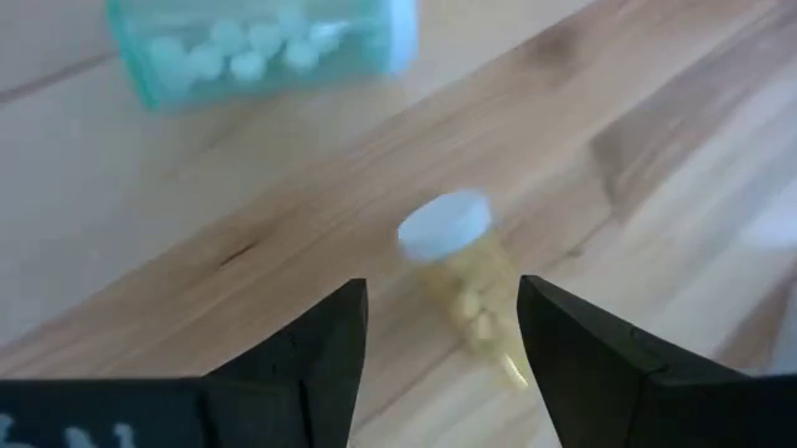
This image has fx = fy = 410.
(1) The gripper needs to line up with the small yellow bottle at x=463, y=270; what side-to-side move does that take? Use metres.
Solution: right: 0.010 metres
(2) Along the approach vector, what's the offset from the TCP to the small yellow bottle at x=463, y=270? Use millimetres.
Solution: 26 millimetres
